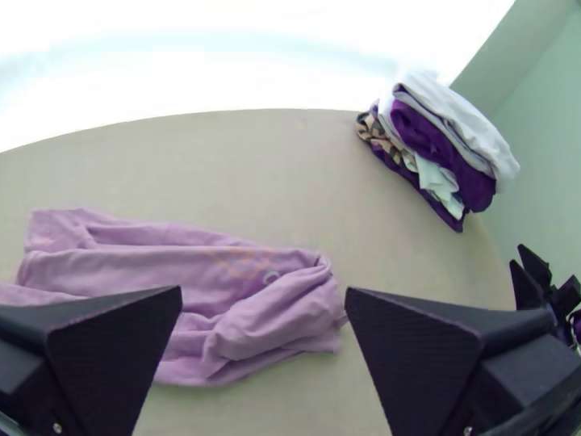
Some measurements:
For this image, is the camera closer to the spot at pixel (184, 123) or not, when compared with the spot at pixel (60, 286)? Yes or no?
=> No
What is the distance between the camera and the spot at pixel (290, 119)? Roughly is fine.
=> 50 cm
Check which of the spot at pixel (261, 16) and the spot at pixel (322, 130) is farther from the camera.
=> The spot at pixel (322, 130)
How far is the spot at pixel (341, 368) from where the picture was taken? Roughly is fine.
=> 29 cm
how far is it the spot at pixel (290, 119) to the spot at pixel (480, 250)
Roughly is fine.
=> 52 cm
